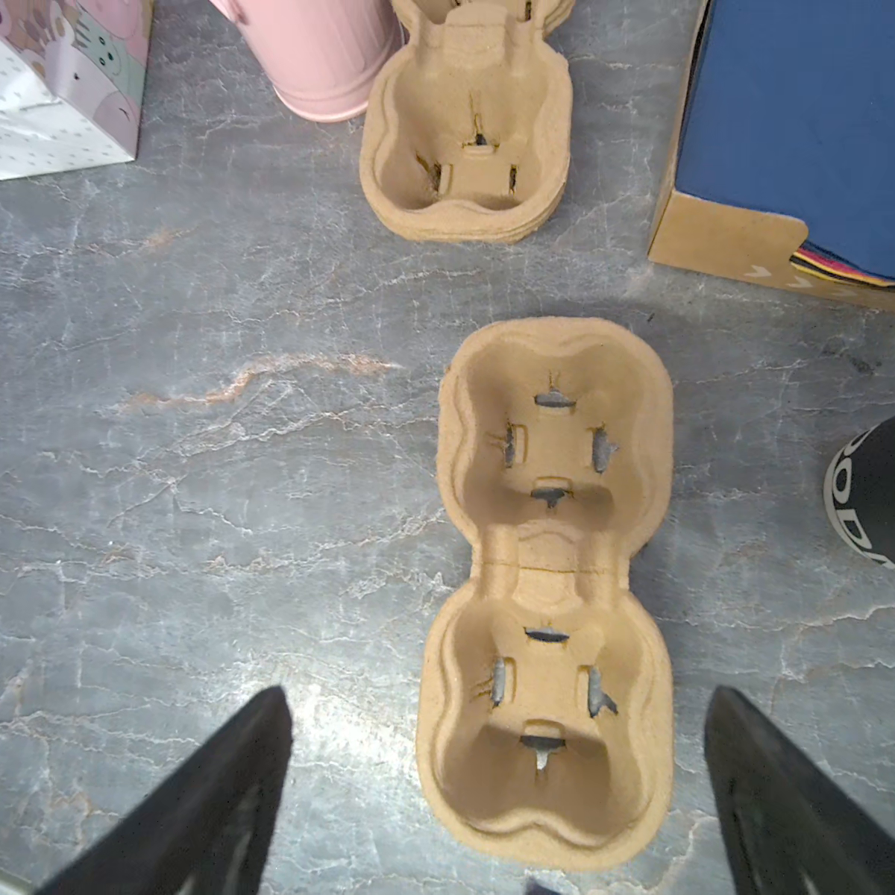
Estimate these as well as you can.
Measured from the fingertips, the pink metal cup is thirty-two centimetres away.
With the gripper as reference, the brown pulp cup holder at column 470, row 101 sits to the left.
The brown pulp cup holder at column 470, row 101 appears at a camera distance of twenty-seven centimetres.
In the tool frame, the up-or-down offset from the tool line to the brown pulp cup holder at column 470, row 101 is eleven centimetres up.
